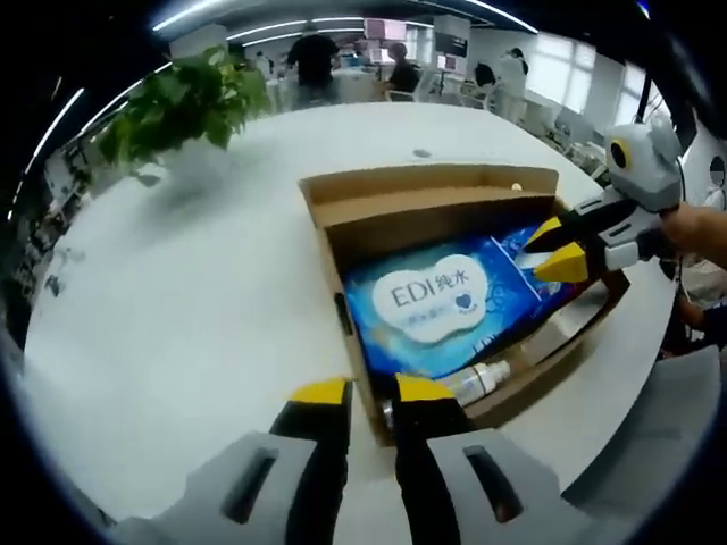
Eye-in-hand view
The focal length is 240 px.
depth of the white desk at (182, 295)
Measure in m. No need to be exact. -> 0.23 meters
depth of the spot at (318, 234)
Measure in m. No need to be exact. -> 0.17 meters
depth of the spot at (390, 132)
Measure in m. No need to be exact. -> 0.56 meters
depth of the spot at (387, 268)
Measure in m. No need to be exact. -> 0.22 meters
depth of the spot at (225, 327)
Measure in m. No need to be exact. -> 0.21 meters
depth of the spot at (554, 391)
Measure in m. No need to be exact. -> 0.17 meters
